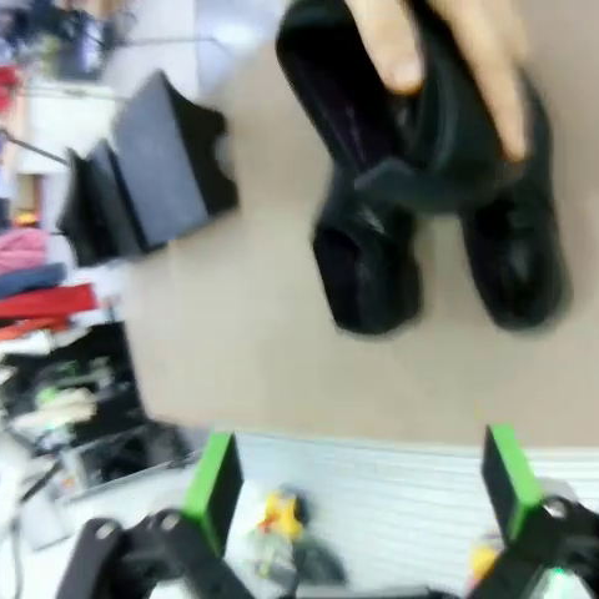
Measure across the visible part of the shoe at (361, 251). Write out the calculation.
Actual size ≈ 10.1 cm
Endpoints: (314, 256), (411, 246)
Size in pixels = √((411 - 314)² + (256 - 246)²) = 98 px
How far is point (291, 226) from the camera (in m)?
0.601
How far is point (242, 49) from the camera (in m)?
1.914
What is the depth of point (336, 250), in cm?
45.2
